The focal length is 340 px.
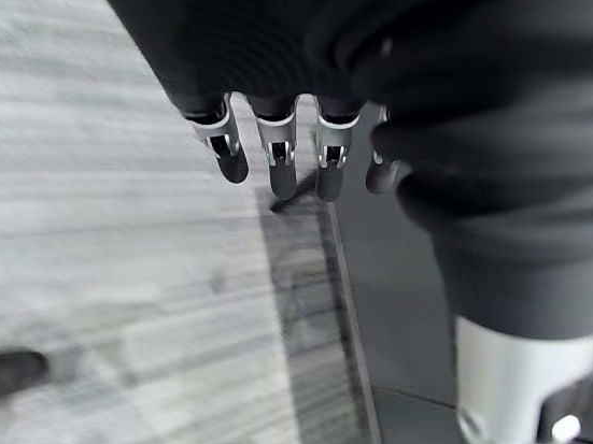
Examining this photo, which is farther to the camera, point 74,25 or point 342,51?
point 74,25

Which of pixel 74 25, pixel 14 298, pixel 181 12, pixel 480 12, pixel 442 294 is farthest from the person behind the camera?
pixel 74 25

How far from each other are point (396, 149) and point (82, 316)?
21.82 inches

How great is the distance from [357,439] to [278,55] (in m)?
0.758

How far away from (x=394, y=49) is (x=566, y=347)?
0.066 m

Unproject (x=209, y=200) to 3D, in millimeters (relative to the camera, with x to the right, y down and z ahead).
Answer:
(-156, -37, 618)

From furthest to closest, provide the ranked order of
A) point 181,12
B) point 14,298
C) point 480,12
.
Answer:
point 14,298
point 181,12
point 480,12

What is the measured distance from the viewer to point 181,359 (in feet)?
1.753

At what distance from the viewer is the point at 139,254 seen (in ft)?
1.793

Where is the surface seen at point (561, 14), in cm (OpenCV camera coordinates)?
(3.3, -2.6, 4.2)

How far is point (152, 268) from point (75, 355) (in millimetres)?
154

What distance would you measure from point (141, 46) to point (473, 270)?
0.294 feet

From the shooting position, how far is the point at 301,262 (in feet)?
2.216

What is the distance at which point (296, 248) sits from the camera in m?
0.677

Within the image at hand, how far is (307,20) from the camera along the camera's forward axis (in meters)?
0.062

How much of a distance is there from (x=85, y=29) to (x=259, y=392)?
0.684 meters

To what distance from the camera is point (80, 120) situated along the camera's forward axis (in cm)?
56.2

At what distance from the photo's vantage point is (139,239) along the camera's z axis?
0.553 meters

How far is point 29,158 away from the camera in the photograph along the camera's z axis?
520mm

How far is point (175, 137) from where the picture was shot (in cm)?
61.7

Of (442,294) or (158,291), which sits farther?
(158,291)

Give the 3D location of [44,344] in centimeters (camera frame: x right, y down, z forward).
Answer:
(-34.2, 16.8, 46.6)
